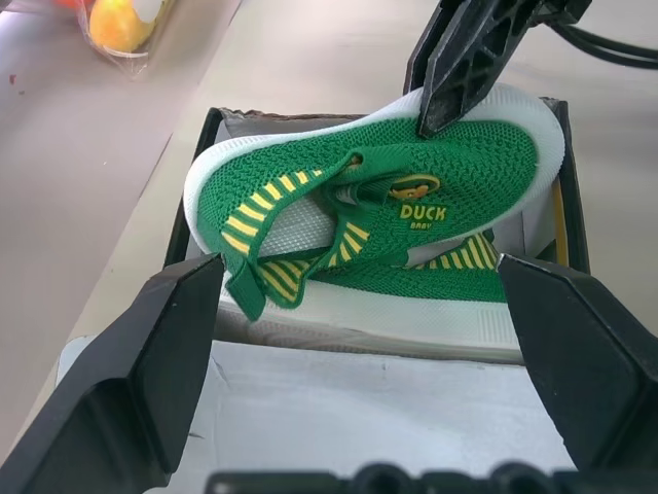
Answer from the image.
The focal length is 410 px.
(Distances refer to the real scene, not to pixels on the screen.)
| pixel (426,129) → pixel (209,56) length | 231 millimeters |
| distance between pixel (7,205) and pixel (21,296) | 75 millimeters |
| range to pixel (21,296) | 249 millimeters |
| nearer item, pixel (426,129) vs pixel (209,56) | pixel (426,129) |
| greater camera distance (pixel (438,66), pixel (58,304)) | pixel (58,304) |
| pixel (376,32) distance from viewpoint | 297 millimeters |
| camera depth of pixel (7,205) | 280 millimeters |
